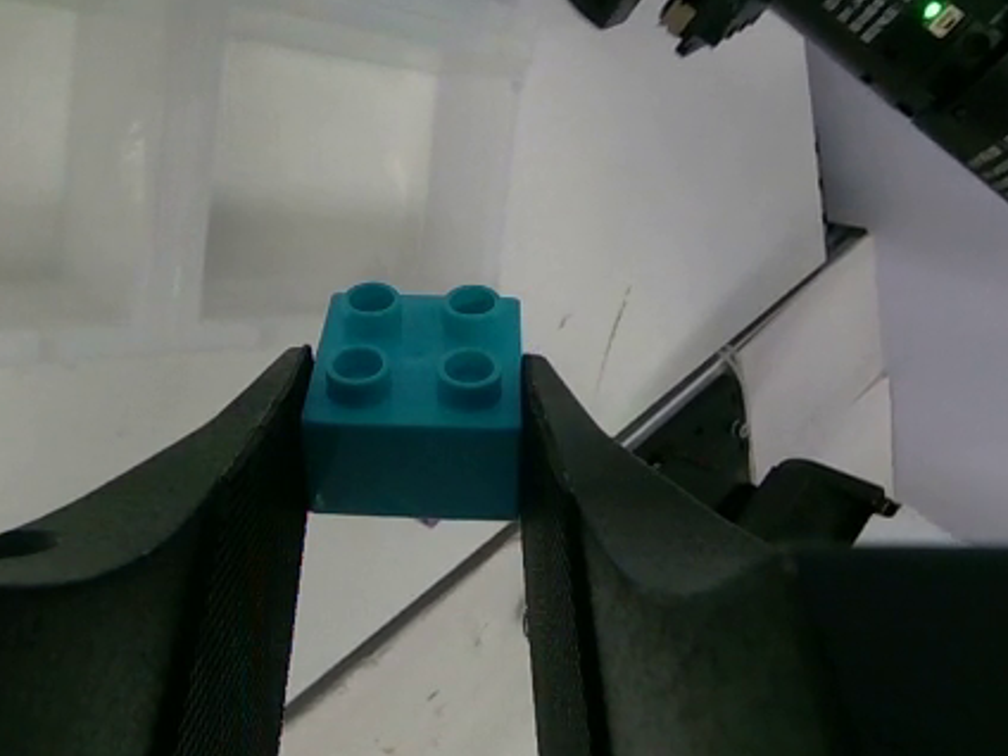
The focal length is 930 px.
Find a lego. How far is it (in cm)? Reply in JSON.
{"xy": [412, 412], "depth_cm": 12.6}
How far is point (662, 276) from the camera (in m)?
0.571
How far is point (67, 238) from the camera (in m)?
0.332
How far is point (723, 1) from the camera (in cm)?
23.9
